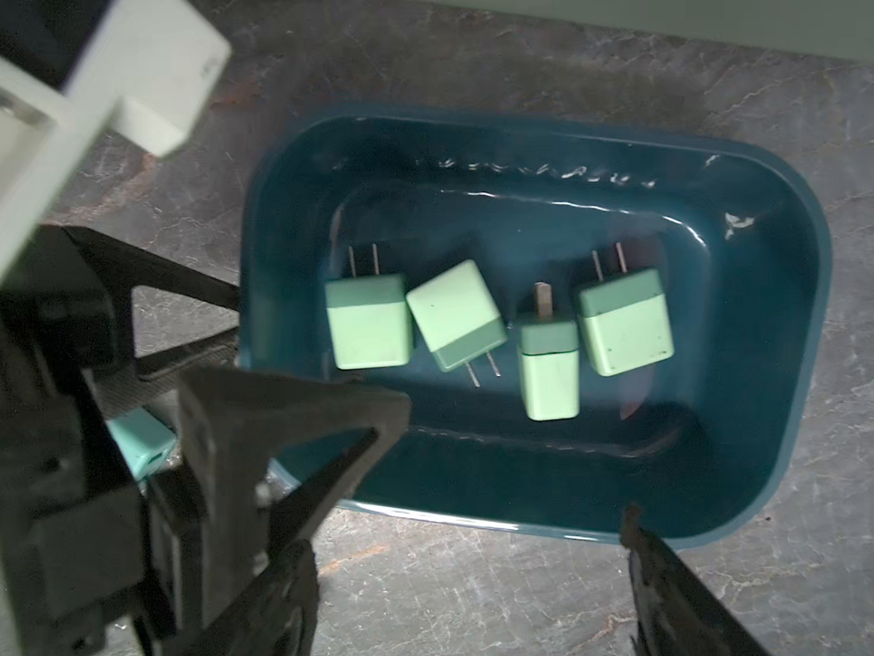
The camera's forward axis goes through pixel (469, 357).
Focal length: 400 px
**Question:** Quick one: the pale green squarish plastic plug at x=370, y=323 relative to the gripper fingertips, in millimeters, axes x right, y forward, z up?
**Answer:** (-49, 103, 63)

